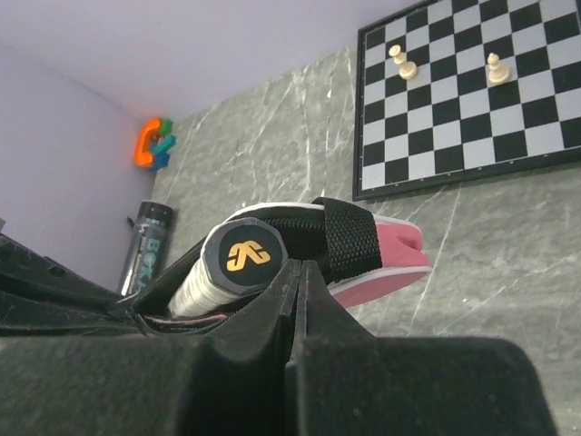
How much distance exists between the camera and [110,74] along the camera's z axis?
0.866 m

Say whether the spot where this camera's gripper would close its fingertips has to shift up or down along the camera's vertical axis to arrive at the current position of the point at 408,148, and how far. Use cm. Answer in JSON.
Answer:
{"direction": "up", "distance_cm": 11.4}

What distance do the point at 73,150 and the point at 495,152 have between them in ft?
2.753

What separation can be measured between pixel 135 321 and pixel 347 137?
449 millimetres

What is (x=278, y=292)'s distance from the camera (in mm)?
105

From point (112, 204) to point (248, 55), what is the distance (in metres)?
0.470

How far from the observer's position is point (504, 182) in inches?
18.04

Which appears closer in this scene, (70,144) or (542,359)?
(542,359)

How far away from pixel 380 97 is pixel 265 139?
0.256 meters

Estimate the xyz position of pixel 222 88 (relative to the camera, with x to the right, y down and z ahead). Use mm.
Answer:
(-145, -281, 864)

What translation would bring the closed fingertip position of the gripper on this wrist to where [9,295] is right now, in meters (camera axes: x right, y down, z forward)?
(-0.181, 0.031, 0.109)

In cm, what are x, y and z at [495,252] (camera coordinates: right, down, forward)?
(23.8, 3.9, 44.1)

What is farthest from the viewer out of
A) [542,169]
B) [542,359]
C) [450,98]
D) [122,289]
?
[122,289]

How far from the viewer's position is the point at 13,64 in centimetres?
81.6

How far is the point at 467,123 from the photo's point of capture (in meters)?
0.489

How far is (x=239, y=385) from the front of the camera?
47 millimetres

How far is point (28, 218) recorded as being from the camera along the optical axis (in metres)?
0.799

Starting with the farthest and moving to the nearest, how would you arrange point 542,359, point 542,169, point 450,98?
point 450,98 → point 542,169 → point 542,359

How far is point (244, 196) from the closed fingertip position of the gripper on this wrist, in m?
0.609

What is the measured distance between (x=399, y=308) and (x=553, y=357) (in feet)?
0.565

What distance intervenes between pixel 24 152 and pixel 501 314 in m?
0.886

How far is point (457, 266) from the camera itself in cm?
46.3

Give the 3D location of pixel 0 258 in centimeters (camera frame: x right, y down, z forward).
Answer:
(-18.0, 2.5, 25.6)

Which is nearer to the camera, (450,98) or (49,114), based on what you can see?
(450,98)

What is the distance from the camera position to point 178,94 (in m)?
0.905

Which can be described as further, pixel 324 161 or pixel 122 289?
pixel 122 289

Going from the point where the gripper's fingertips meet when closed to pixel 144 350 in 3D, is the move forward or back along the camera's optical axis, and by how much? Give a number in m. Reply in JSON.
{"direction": "back", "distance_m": 0.115}
